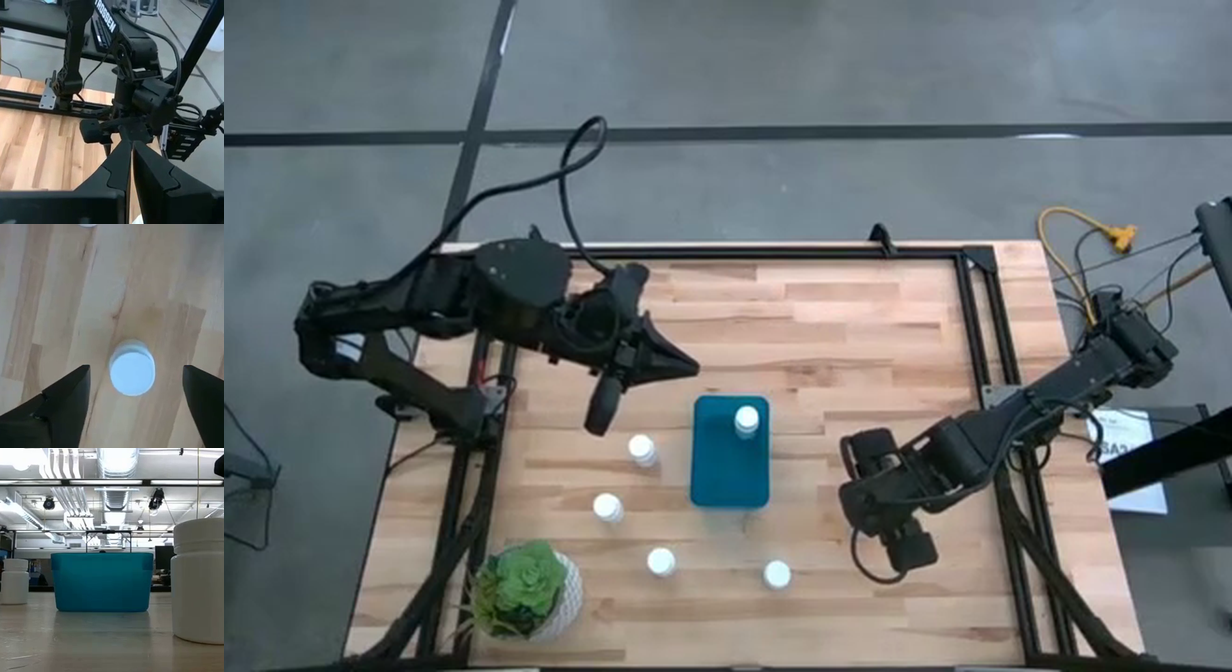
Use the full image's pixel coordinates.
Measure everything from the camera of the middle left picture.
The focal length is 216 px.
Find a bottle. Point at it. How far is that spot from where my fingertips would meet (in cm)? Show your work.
Where the fingertips would meet: pixel (142, 376), depth ≈ 10.9 cm
Bottle: pixel (132, 365), depth ≈ 16.8 cm
Forward = object depth - fingertip depth = 16.8 - 10.9 = 5.9 cm
Right of the fingertips ≈ -0.2 cm
Down from the fingertips ≈ 0.1 cm
Straight-line distance = sqrt(forward^2 + right^2 + down^2) = sqrt(5.9^2 + (-0.2)^2 + 0.1^2) = 5.9 cm
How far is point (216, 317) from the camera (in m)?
0.23
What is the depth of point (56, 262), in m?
0.23
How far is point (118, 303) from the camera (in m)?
0.23
